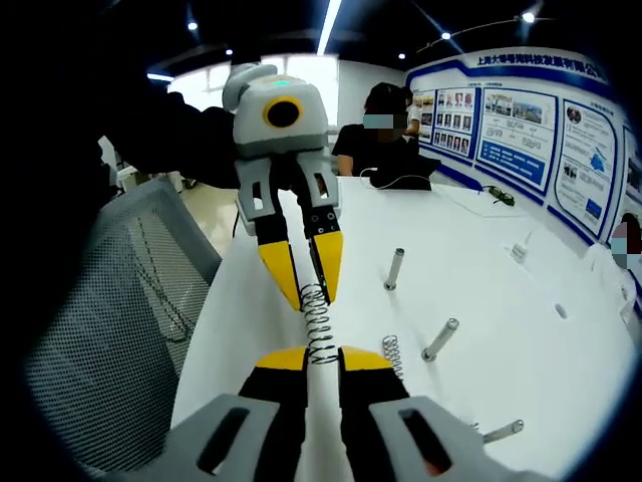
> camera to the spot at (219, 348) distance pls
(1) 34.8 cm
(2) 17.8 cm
(2) 17.8 cm
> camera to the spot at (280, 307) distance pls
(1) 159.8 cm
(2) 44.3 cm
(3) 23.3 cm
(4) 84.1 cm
(3) 23.3 cm
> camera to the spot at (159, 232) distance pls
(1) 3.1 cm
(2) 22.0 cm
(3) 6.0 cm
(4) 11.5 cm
(2) 22.0 cm
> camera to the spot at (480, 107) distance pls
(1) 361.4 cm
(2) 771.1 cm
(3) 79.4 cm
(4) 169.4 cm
(4) 169.4 cm
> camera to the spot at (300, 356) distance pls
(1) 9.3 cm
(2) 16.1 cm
(1) 9.3 cm
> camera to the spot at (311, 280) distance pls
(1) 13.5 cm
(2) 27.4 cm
(2) 27.4 cm
